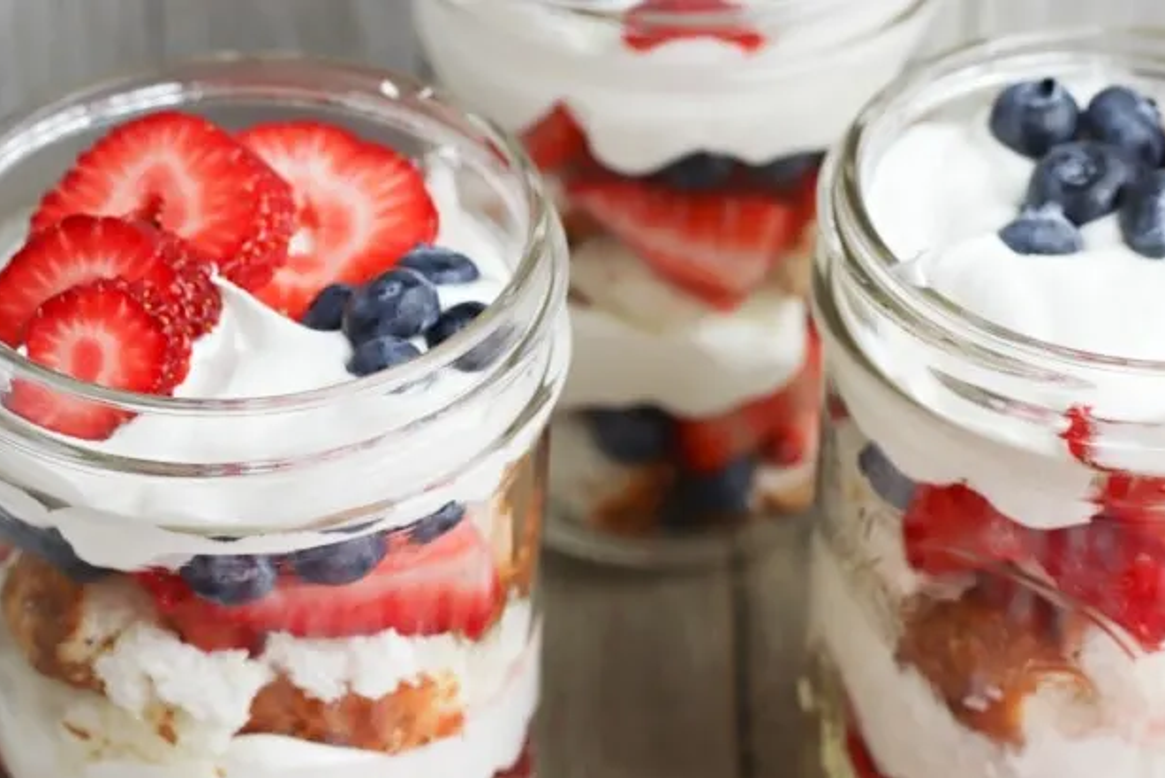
Now find how far the red strawberry piece at 356,606 is from the blue berry cluster at 307,563. Report lengths in cm. Tell me briefly. Best guess: 0.9 centimetres.
Report the longest visible dimension of the red strawberry piece at 356,606. Report lengths in cm. Tell me briefly. around 4.2 centimetres
Length of the blue berry cluster at 307,563 (cm)? Tell me briefly. About 3.5 centimetres, I think.
